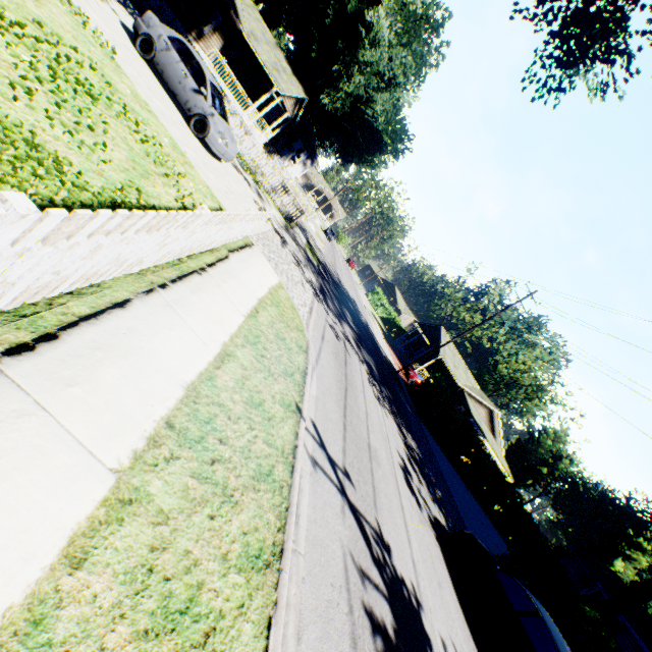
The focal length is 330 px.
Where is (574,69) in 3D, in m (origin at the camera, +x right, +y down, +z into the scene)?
(9.29, -9.60, 12.21)

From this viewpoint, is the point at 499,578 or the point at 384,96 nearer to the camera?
the point at 499,578

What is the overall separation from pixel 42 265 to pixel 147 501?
6.19ft

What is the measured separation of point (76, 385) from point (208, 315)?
256 centimetres

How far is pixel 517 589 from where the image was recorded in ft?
28.1

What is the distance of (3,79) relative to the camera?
13.4 ft

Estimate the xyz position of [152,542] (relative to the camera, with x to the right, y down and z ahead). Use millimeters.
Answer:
(-1289, 1607, 2420)

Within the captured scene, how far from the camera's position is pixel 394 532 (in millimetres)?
7055

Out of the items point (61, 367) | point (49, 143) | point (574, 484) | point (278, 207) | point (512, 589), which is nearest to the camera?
point (61, 367)

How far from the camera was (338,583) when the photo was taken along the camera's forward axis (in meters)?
4.32

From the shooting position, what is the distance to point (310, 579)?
3.88 m

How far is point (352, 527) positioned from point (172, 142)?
1019 cm

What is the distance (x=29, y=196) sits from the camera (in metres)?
3.39

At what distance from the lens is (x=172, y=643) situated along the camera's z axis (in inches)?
85.4

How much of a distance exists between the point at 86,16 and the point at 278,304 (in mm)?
8876

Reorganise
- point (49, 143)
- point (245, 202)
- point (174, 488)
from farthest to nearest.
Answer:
point (245, 202) → point (49, 143) → point (174, 488)

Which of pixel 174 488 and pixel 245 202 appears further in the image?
pixel 245 202

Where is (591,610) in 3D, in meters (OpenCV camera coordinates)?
(8.92, 9.57, 10.95)

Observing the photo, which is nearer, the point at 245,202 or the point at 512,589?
the point at 512,589

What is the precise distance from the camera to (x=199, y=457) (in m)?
3.27

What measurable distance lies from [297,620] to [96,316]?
12.1 feet

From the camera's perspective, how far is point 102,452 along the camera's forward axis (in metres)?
2.48

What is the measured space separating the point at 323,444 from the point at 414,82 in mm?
42963
